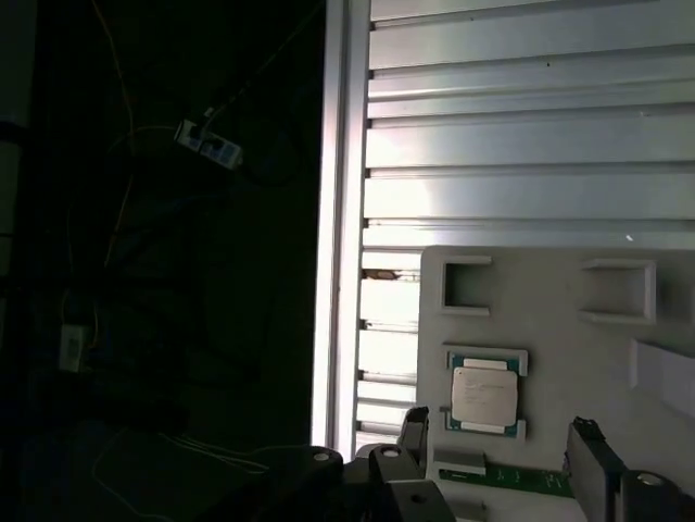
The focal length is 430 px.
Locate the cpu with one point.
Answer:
(485, 393)

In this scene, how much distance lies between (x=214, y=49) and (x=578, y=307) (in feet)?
4.36

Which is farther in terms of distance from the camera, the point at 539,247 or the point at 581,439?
the point at 539,247

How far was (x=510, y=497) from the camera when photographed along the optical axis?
0.989 ft

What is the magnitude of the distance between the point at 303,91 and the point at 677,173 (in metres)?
1.08

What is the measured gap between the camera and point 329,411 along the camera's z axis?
0.34 meters

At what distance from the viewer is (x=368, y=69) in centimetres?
34.4

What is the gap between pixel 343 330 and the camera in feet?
1.13

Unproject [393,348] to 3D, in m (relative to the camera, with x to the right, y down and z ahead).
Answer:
(0.037, 0.061, 0.333)

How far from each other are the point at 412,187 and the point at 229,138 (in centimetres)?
106.3

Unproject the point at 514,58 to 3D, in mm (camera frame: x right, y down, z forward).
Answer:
(125, -156, 316)

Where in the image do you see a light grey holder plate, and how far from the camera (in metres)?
(566,315), 0.295 metres

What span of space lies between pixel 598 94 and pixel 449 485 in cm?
29.9

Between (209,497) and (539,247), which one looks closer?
(539,247)

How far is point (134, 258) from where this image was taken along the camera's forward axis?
1.34m

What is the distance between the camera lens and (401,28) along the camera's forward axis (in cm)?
33.8

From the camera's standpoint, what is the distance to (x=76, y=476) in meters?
1.40

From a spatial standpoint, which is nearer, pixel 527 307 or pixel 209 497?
pixel 527 307

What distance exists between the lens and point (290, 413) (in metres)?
1.21
